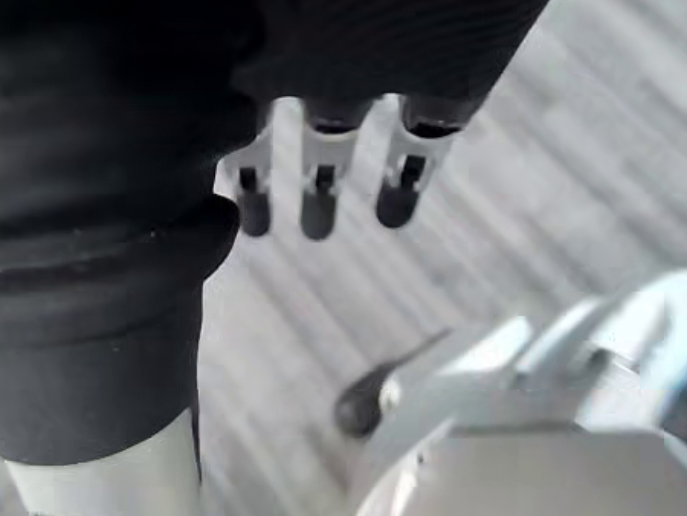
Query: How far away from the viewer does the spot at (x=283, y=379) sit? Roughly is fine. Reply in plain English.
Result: The spot at (x=283, y=379) sits 60 centimeters from the camera.
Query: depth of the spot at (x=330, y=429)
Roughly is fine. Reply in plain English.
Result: From where the picture was taken, the spot at (x=330, y=429) is about 57 centimeters away.
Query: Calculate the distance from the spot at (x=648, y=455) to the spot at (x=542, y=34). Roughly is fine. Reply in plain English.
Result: The estimated distance from the spot at (x=542, y=34) to the spot at (x=648, y=455) is 61 centimeters.
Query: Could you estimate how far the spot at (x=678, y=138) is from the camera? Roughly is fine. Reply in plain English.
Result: The spot at (x=678, y=138) lies at roughly 57 centimeters from the camera.
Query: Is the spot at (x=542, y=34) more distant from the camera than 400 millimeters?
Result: yep
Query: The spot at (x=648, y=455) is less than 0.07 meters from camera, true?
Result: nope
